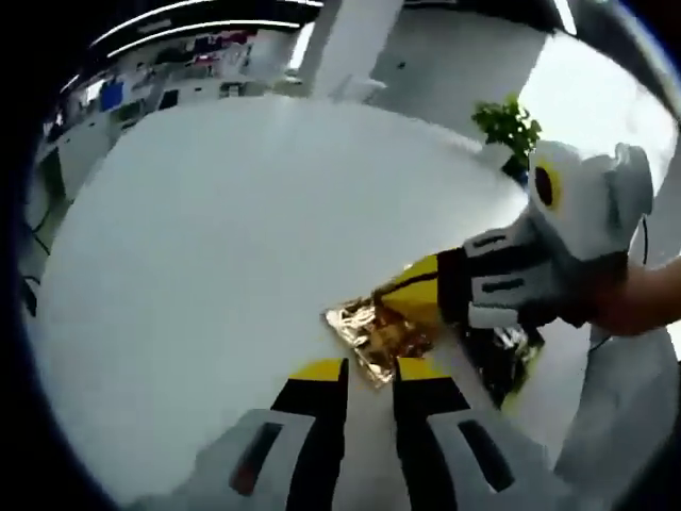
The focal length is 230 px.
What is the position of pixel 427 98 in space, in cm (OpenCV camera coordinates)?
(79.3, -200.5, 215.3)

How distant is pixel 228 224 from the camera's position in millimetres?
185

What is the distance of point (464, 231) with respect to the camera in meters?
0.300

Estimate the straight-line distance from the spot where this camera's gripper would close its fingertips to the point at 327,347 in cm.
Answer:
2.7

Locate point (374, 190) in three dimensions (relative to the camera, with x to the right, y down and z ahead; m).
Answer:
(0.016, -0.099, 0.299)

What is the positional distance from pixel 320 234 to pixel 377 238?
0.189 feet

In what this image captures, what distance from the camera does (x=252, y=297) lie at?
14.8 cm

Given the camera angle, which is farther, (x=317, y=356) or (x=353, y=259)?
(x=353, y=259)

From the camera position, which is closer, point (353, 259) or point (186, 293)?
point (186, 293)

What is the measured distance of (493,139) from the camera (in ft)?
2.351

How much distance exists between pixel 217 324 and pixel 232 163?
0.239 meters

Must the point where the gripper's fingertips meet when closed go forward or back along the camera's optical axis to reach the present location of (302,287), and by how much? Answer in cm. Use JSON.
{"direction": "forward", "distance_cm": 4.2}

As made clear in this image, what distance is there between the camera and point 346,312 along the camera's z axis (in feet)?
0.534

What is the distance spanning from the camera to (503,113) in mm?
682

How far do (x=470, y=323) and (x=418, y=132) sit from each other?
857 mm

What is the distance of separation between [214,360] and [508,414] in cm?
22.7

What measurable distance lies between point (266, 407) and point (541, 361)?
266mm

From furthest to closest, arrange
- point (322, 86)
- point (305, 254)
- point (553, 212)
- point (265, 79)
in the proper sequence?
point (322, 86) → point (265, 79) → point (305, 254) → point (553, 212)

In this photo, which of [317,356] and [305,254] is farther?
[305,254]

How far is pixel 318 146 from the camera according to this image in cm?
36.1

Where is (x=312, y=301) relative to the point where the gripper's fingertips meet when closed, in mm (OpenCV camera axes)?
(-34, -21, 37)

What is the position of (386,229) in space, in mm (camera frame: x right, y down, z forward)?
(27, -36, 245)

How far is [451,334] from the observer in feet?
0.565

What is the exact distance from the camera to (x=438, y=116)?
85.87 inches

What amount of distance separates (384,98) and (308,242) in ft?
10.627

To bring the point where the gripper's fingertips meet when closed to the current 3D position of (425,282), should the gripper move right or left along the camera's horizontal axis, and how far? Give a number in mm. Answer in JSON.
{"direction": "right", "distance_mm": 46}

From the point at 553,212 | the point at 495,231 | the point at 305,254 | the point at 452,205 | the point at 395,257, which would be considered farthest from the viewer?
the point at 452,205
